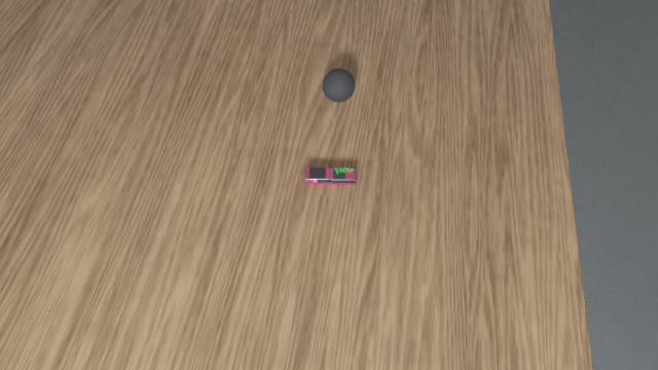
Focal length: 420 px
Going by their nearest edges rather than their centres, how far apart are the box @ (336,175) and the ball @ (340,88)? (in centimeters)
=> approx. 9.7 cm
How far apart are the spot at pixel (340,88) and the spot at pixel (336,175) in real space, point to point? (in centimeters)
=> approx. 11.4 cm
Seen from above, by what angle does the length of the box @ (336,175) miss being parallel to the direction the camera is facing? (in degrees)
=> approx. 88°
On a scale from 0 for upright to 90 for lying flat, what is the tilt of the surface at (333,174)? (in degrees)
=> approx. 88°
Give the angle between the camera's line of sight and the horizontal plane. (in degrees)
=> approx. 62°
